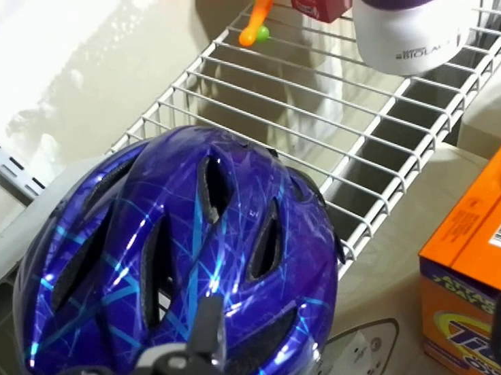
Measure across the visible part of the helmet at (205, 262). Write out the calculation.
Physical size ~ 19.0 cm
Endpoints: (23, 260), (337, 264)
Apparent size = sqrt((337 - 23)**2 + (264 - 260)**2) = 314 px
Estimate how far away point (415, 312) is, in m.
0.614
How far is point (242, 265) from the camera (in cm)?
26.7
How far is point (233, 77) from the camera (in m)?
0.678
